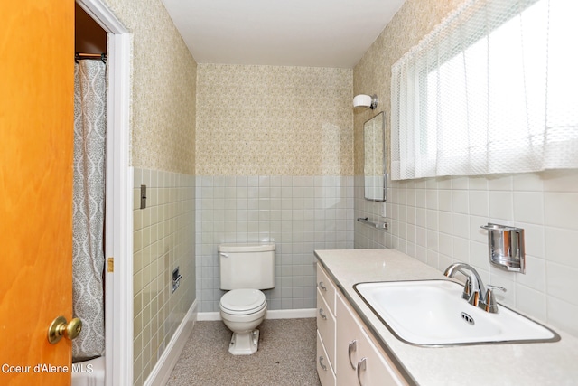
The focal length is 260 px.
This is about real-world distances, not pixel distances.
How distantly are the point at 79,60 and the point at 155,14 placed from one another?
1.79 feet

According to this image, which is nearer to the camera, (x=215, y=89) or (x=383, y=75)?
(x=383, y=75)

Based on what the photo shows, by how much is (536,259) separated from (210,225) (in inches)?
90.7

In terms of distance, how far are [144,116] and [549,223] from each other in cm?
184

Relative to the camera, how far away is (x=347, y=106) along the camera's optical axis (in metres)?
2.67

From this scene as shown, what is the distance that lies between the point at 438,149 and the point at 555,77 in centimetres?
52

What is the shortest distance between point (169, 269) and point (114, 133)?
1016 millimetres

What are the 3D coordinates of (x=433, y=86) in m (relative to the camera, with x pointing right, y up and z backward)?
(0.73, 0.54, -1.31)

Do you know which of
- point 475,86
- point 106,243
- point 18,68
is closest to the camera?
point 18,68

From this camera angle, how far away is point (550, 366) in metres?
0.63

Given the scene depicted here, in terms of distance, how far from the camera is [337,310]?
1268mm

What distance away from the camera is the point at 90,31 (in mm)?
1606

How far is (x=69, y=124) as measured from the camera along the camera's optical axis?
0.77 m

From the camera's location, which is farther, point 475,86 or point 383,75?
point 383,75

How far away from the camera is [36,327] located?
2.10 feet

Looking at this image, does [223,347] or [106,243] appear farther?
[223,347]

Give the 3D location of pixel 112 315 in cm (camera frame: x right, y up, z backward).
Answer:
(-86, -59, -127)

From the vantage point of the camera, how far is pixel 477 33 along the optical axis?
1.03 metres

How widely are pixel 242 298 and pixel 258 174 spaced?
1.14 m

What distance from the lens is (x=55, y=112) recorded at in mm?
707

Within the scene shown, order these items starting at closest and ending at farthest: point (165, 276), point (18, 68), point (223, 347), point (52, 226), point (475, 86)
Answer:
point (18, 68)
point (52, 226)
point (475, 86)
point (165, 276)
point (223, 347)

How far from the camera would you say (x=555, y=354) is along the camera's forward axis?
68cm

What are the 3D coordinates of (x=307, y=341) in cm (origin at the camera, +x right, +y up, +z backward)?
(16, -124, -219)
